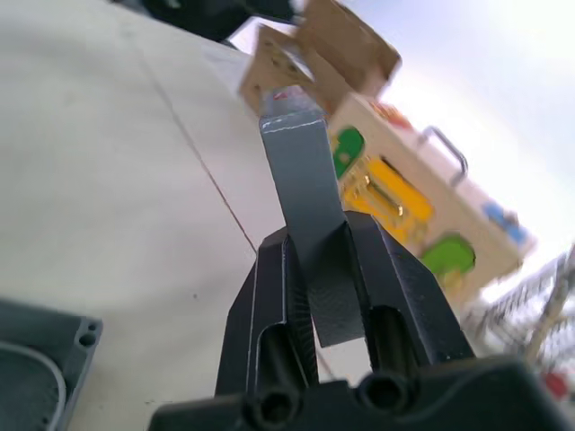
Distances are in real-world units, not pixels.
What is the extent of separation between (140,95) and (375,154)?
0.262 m

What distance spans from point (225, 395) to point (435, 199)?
35.0 centimetres

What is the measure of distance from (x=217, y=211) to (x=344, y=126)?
17.6 centimetres

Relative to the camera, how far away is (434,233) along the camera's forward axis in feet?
1.226

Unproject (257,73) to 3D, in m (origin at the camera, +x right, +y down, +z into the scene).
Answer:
(-0.048, -0.219, 0.547)

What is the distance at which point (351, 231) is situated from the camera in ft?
0.267

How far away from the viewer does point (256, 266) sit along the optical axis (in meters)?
0.082

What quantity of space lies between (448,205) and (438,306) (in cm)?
32.9

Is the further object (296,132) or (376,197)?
(376,197)

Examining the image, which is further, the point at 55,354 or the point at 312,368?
the point at 55,354

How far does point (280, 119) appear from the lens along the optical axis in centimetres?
8.1

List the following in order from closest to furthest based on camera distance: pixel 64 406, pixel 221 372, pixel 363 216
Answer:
pixel 221 372 → pixel 363 216 → pixel 64 406

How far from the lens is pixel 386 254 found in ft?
0.237

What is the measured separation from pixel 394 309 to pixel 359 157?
0.353m

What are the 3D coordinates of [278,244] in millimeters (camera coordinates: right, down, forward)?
(-2, 8, 87)

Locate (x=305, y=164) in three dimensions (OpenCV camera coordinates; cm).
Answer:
(0.4, -1.1, 8.2)

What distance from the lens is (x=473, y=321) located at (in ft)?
1.345

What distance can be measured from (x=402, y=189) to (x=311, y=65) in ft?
1.054

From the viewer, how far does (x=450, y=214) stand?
0.362m

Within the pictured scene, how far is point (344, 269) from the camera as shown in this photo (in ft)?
0.293

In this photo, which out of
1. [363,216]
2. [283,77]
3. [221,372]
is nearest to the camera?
[221,372]

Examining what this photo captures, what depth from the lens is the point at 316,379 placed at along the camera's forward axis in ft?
0.221
